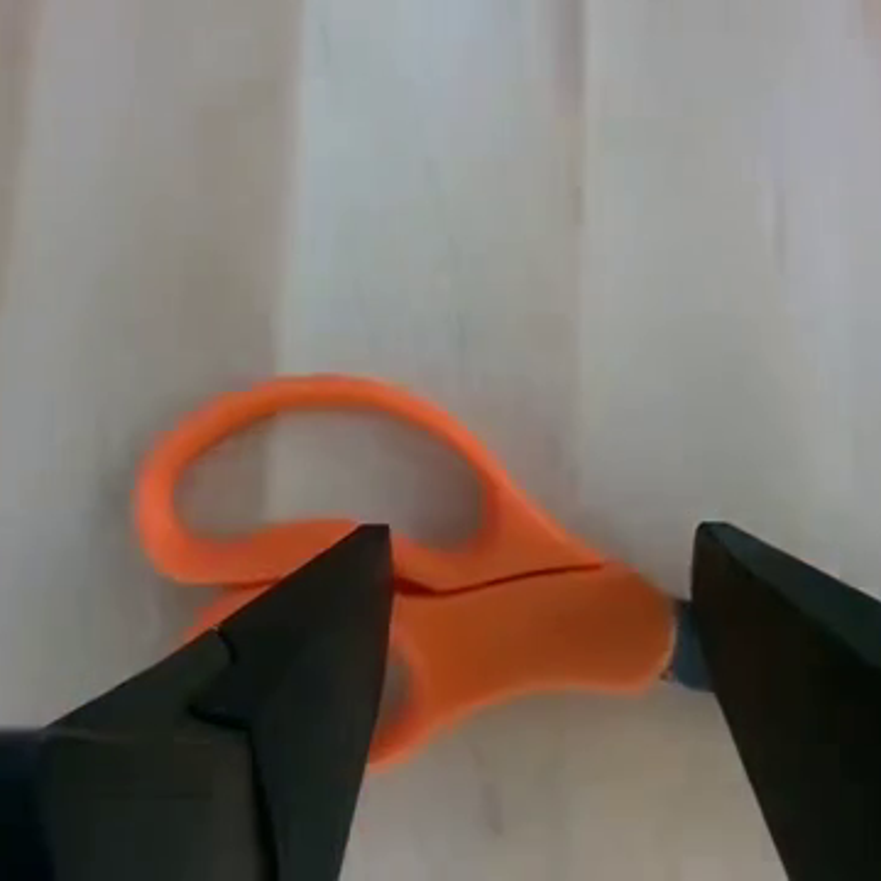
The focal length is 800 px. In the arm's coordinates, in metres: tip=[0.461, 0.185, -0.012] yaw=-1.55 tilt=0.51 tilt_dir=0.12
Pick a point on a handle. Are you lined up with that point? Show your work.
Handle: at (517, 546)
Where the gripper would land: (562, 571)
Error right in the image: about -0.006 m
Error up in the image: about 0.004 m
Image right, in the arm's axes = (cos(yaw), sin(yaw)) = (cos(-1.55), sin(-1.55)) = (0.021, -1.000)
Image up, in the arm's axes = (-sin(yaw), cos(yaw)) = (1.000, 0.021)
Move = error right * image right + error up * image up = -0.006 * (0.021, -1.000) + 0.004 * (1.000, 0.021) = (0.004, 0.006) m
New position = tip + move = (0.461, 0.185) + (0.004, 0.006) = (0.465, 0.191) m
Distance to move = sqrt(0.004^2 + 0.006^2) = 0.007 m
Lined up (within 0.02 m)? 0.007 < 0.02, so yes
